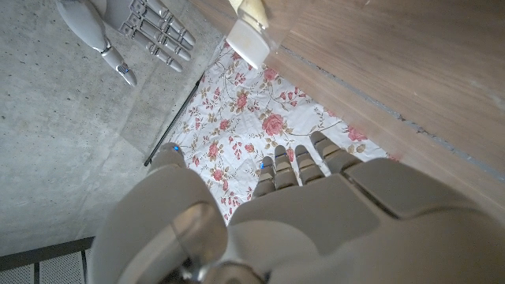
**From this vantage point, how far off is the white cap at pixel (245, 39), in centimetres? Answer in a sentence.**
The camera sees the white cap at pixel (245, 39) at a depth of 14.4 centimetres.

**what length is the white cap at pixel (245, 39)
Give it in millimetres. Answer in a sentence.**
The estimated length of the white cap at pixel (245, 39) is 35 millimetres.

